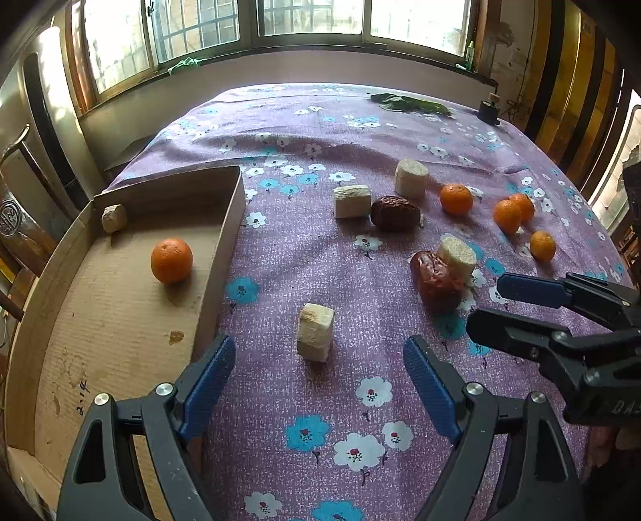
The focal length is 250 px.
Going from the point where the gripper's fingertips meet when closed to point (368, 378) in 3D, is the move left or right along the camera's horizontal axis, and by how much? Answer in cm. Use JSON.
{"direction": "right", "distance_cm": 2.8}

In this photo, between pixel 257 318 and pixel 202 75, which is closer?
pixel 257 318

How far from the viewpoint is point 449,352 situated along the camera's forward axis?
13.9 cm

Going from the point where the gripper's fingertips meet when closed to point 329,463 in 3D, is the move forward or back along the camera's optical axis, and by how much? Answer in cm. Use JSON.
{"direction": "back", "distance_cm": 2.8}

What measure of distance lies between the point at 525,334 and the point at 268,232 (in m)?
0.192

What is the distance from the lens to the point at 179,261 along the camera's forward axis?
0.504 feet

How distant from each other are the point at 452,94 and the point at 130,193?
1.476 metres

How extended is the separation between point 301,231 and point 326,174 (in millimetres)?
91

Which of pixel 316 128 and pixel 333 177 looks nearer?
pixel 333 177

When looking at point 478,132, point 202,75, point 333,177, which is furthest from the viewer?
point 202,75

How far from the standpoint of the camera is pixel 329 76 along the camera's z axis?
963mm

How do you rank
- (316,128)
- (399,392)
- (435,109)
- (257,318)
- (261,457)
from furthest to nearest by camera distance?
1. (435,109)
2. (316,128)
3. (257,318)
4. (399,392)
5. (261,457)

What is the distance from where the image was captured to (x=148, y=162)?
0.287m

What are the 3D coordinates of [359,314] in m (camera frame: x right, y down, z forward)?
(0.026, 0.029, 0.157)

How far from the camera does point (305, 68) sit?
93.3 cm

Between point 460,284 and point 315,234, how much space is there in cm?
11.7

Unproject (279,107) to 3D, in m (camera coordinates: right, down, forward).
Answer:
(-0.082, -0.326, 0.411)

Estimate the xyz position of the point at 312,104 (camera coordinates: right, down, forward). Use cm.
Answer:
(-1.5, -33.3, 41.4)

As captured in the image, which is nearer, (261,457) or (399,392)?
(261,457)

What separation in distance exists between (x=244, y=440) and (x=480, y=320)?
0.454 feet

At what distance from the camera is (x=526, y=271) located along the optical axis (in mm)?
172

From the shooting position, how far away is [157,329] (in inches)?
5.50

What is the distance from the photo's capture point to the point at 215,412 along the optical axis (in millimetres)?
117

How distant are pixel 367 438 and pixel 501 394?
0.320ft

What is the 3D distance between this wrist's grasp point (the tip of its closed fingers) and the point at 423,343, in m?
0.056

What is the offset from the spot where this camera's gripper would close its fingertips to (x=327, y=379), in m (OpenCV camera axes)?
(0.004, 0.028, 0.001)

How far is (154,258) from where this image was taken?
0.149m
